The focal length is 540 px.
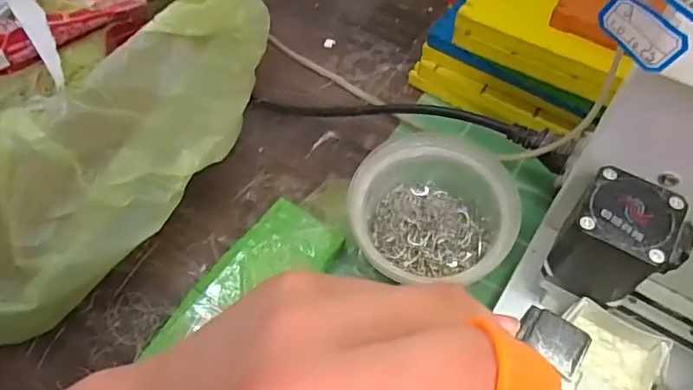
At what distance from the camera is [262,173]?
39.9 cm

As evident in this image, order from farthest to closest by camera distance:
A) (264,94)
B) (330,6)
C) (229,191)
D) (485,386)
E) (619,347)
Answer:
(330,6) → (264,94) → (229,191) → (619,347) → (485,386)

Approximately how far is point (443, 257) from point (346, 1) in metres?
0.273

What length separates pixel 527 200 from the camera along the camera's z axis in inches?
14.80

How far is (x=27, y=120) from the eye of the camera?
0.302 m

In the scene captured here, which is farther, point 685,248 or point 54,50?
point 54,50

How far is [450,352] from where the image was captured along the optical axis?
127mm

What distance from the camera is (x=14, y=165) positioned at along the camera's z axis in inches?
11.36

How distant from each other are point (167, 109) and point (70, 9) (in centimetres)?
8.3

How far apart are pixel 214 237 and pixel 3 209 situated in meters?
0.126

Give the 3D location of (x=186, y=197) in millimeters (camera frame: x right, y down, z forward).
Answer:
(-112, 2, 380)

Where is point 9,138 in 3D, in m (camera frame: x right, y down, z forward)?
(-0.178, -0.030, 0.287)

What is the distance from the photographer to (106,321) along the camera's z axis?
34.6 cm

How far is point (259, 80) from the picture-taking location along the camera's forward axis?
0.432m

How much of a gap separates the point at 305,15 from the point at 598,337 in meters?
0.346

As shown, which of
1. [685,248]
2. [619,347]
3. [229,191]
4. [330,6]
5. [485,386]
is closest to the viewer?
[485,386]

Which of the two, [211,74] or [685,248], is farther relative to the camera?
[211,74]

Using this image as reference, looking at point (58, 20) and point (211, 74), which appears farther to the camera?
point (211, 74)

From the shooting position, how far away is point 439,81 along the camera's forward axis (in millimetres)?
416

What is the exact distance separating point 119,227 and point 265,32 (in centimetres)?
16.9

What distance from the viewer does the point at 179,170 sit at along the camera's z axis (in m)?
0.350

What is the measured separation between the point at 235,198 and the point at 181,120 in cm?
7.0

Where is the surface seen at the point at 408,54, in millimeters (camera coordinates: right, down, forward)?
(52, -118, 455)
